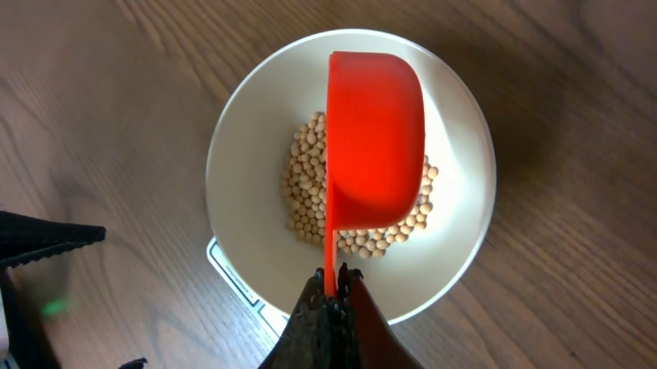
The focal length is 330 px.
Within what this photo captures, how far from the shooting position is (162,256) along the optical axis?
1.158ft

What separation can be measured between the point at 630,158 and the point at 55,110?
0.593 m

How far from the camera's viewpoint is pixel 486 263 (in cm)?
24.9

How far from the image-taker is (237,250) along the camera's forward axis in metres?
0.211

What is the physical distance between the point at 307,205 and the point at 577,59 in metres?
0.221

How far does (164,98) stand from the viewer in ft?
1.188

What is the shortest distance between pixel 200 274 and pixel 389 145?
302 mm

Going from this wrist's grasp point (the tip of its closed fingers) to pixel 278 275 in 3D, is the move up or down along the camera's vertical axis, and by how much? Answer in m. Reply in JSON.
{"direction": "down", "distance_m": 0.025}

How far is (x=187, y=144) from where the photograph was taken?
1.144ft

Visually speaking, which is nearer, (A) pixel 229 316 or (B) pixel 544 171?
(B) pixel 544 171

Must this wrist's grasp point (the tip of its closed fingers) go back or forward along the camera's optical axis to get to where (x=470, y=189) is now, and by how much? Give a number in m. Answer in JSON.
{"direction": "forward", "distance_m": 0.078}

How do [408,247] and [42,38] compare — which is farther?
[42,38]

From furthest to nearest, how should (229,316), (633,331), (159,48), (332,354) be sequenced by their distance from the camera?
(159,48)
(229,316)
(633,331)
(332,354)

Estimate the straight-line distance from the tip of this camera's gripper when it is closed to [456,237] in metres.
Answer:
0.116

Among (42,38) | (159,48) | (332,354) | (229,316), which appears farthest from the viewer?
(42,38)

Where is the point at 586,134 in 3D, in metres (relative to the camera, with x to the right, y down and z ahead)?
(0.183, -0.034, 0.231)

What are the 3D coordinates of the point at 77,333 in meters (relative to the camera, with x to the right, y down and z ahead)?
(-0.295, 0.180, 0.393)

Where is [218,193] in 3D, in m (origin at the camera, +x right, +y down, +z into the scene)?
(-0.070, 0.007, 0.216)

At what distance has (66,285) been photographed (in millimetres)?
403

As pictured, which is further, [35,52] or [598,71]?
[35,52]

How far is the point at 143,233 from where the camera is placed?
364 millimetres

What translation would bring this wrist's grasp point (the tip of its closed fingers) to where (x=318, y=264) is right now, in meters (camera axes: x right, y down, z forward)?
(-0.004, 0.024, 0.143)

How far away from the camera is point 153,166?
14.28 inches

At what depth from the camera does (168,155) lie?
0.356m

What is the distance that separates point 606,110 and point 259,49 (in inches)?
11.32

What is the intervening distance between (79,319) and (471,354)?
0.429m

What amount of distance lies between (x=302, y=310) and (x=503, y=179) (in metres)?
0.222
